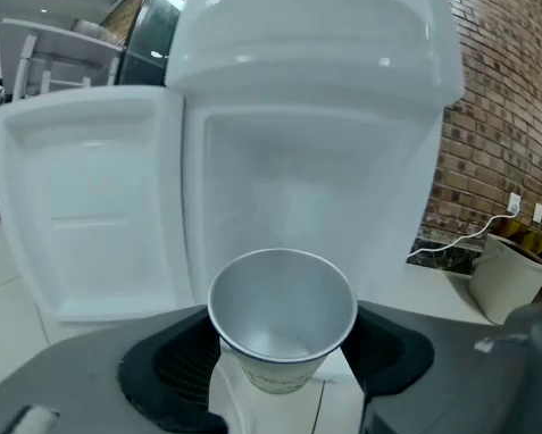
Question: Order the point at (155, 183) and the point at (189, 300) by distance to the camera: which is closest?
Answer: the point at (155, 183)

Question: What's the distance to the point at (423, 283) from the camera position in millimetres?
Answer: approximately 457 mm

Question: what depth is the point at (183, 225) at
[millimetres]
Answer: approximately 212 mm

